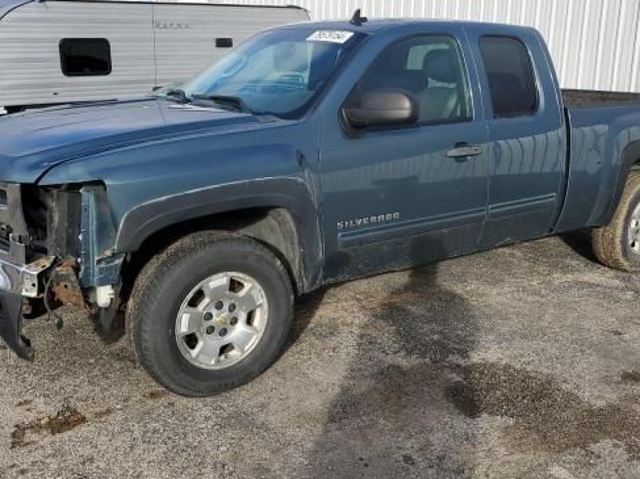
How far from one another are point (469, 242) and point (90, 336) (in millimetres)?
2426

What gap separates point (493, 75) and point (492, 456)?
239 cm

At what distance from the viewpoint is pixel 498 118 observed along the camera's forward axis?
4136 millimetres

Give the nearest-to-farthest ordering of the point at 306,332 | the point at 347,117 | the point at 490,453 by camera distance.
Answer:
the point at 490,453
the point at 347,117
the point at 306,332

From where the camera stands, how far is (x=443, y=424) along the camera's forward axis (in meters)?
3.16

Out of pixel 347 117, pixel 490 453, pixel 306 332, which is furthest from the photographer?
pixel 306 332

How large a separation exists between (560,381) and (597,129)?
201 centimetres

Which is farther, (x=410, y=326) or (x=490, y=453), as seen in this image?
(x=410, y=326)

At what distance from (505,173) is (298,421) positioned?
2.07 m

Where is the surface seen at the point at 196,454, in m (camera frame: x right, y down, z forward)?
(-0.53, 0.93, 2.93)

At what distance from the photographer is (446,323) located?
170 inches

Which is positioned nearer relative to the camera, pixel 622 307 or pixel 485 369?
pixel 485 369

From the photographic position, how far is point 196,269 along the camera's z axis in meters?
3.16

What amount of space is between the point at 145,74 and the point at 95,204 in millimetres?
9108

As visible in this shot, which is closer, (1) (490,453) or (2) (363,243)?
(1) (490,453)

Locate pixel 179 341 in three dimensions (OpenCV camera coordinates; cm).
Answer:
(-67, 49, 321)

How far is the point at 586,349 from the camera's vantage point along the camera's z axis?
3.97 meters

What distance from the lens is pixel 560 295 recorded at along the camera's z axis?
16.0 ft

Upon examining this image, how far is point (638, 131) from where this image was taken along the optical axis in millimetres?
4910

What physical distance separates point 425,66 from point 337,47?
1.84ft

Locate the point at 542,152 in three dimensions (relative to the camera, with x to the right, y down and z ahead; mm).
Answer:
(1476, -577, 4365)

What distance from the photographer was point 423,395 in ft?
11.2

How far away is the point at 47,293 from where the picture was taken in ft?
9.82
